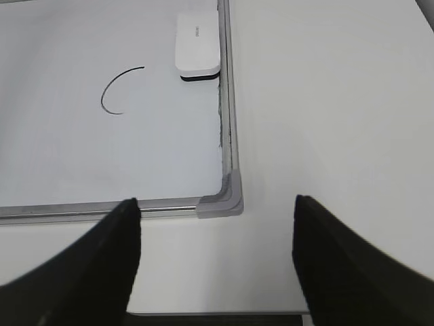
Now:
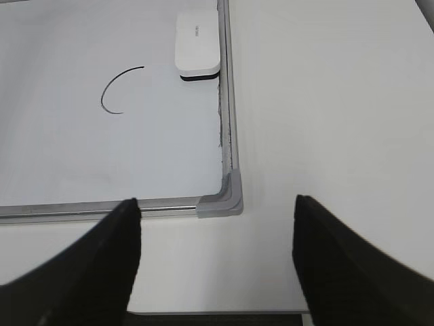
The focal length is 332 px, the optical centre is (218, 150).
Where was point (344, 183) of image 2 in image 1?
[344, 184]
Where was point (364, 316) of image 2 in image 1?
on the gripper
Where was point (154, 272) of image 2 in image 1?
[154, 273]
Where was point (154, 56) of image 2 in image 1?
[154, 56]
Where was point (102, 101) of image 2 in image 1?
[102, 101]
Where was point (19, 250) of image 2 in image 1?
[19, 251]
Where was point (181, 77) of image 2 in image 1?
[181, 77]
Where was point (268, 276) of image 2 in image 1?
[268, 276]
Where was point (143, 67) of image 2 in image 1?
[143, 67]
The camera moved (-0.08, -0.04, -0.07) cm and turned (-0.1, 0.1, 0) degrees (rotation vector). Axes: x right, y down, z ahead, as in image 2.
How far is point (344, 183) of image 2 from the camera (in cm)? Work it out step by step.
Same point in image 1: (344, 184)
Lens distortion: small
Corrected for the turn = (344, 184) rotated by (0.1, -0.1, 0) degrees = (343, 183)
Parallax in x = 343 - 344 = -1 px, too small to triangulate
Depth: about 35.1 cm
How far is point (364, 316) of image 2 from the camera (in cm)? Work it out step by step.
Same point in image 1: it moves with the camera, so can't triangulate
Depth: about 7.0 cm
